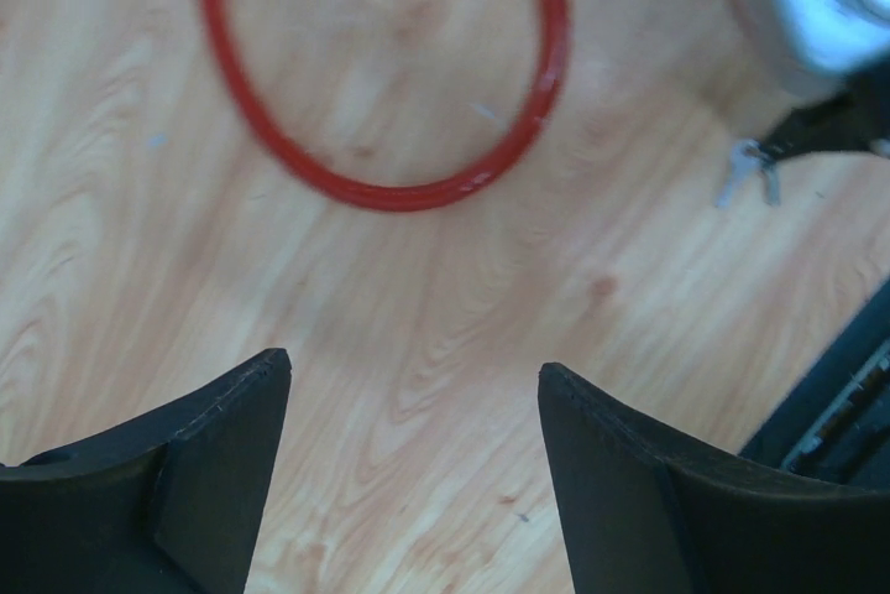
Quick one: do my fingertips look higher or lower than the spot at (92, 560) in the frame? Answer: In the frame, the fingertips appear higher than the spot at (92, 560).
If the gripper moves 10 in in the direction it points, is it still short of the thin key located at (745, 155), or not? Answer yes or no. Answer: No.
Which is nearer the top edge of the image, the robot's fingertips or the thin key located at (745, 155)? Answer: The thin key located at (745, 155) is nearer the top of the image than the robot's fingertips.
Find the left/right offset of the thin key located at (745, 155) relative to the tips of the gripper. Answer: Something like 6.3 in to the right.
